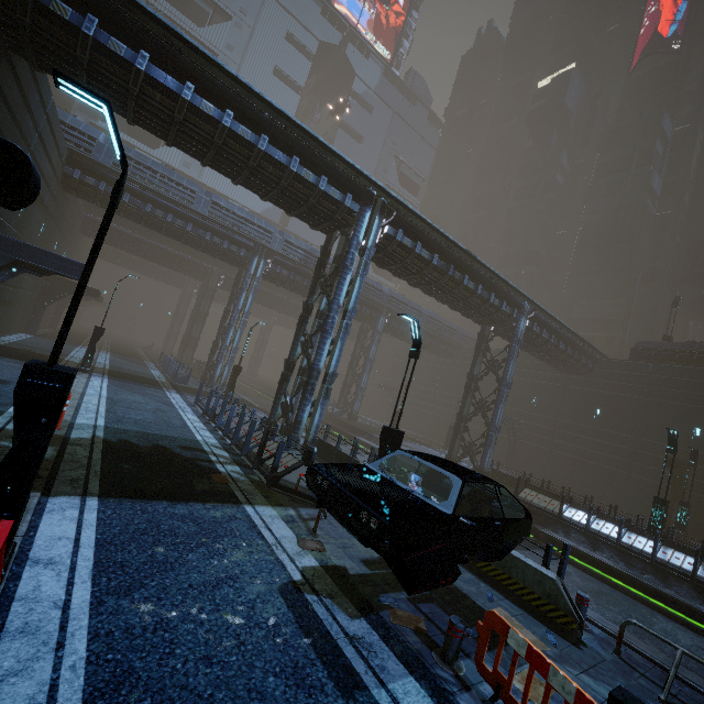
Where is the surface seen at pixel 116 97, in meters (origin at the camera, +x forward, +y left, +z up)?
(11.71, 7.85, 8.47)

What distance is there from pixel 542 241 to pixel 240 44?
52168mm

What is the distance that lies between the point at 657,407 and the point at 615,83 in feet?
183

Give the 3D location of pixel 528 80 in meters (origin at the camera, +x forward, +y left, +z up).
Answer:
(67.38, -33.79, 51.90)

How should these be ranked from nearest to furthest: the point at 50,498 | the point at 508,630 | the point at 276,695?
the point at 276,695, the point at 508,630, the point at 50,498

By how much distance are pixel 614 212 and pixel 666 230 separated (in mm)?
5997

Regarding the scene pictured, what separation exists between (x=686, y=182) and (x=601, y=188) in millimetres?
8723

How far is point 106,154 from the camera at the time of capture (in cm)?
2192

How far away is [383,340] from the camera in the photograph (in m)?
55.3

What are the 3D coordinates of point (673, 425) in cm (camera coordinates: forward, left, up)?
(2594, -2371, -539)

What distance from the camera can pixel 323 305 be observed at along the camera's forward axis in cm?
1795

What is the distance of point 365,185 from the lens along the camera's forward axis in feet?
50.7

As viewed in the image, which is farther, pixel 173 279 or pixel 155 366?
pixel 173 279

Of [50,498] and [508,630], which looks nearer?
[508,630]

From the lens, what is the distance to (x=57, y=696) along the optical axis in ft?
9.99

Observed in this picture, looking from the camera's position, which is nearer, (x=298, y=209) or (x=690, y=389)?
(x=298, y=209)

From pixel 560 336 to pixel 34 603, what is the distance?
29803mm

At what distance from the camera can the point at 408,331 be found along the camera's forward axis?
125ft

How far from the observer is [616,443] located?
28.3 m

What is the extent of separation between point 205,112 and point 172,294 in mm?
74257

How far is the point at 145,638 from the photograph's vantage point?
12.7ft

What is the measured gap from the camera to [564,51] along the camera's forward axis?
59938mm

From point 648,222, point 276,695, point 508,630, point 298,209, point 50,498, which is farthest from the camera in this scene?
point 648,222
